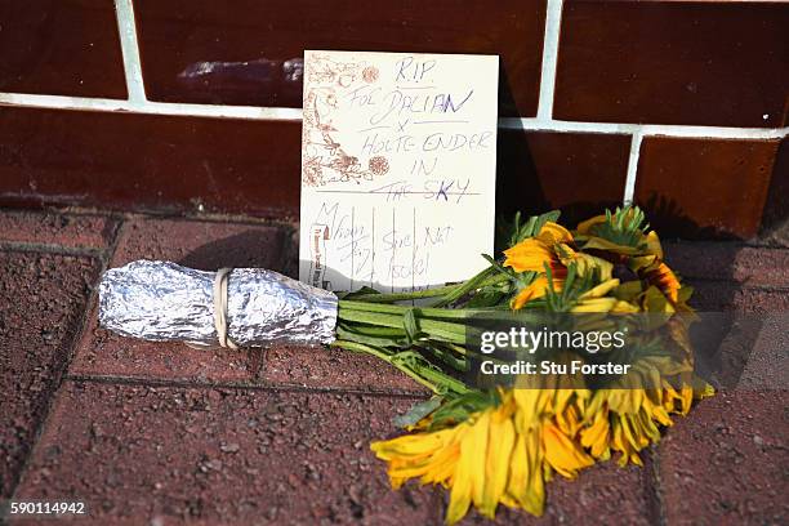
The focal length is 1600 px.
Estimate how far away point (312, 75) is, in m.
0.999
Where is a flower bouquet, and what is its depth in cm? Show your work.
Pixel: (451, 356)
Endpoints: (101, 315), (709, 387)
Size in pixels = sqrt((709 - 101)**2 + (387 - 315)**2) = 612 px
Real size ~ 34.4 cm
Depth = focal length * real size / size in pixels = 1600 * 34.4 / 612 = 89.9 cm
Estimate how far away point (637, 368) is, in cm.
87.6
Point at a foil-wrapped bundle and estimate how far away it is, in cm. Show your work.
Pixel: (213, 307)
Endpoints: (99, 297), (334, 315)
Size in pixels = sqrt((334 - 99)**2 + (315 - 297)**2) = 236 px
Real size ~ 13.9 cm
Depth = focal length * real size / size in pixels = 1600 * 13.9 / 236 = 94.2 cm
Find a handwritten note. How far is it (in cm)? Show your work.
Pixel: (397, 169)
Endpoints: (382, 290), (413, 56)
Size in pixels = sqrt((413 - 382)**2 + (290 - 56)**2) = 236 px
Real size ~ 14.8 cm
Depth = focal length * real size / size in pixels = 1600 * 14.8 / 236 = 100.3 cm
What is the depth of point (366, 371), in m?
0.963
